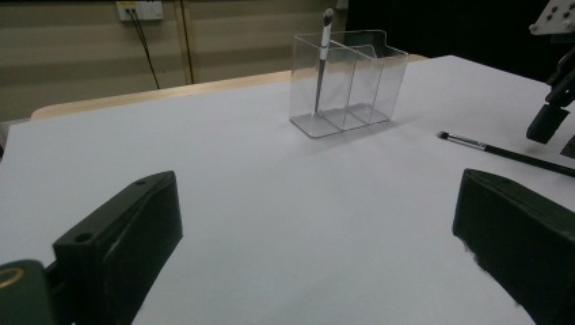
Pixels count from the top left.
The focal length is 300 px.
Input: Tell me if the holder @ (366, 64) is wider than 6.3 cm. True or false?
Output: True
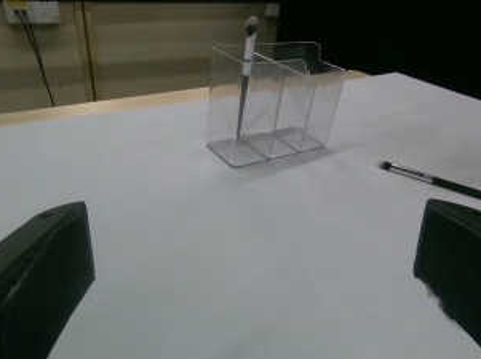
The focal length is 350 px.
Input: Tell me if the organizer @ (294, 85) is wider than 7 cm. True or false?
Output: True
